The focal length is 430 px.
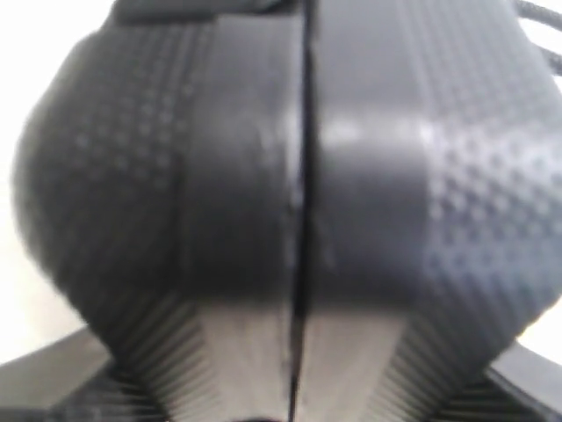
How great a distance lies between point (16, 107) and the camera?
0.233 m

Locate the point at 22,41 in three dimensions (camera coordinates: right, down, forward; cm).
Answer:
(-15.1, -8.9, 25.6)

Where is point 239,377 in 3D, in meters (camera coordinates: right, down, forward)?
(-0.005, 0.023, 0.055)

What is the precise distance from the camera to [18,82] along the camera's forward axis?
242 mm

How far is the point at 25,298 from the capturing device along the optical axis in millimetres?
188

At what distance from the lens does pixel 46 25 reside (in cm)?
26.5

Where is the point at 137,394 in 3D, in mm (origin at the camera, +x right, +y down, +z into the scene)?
(-19, 27, 58)

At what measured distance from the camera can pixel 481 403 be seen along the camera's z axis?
59 mm

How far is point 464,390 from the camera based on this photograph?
60 millimetres

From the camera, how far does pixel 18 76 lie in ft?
0.798

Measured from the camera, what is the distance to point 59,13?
266mm

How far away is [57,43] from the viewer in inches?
10.35
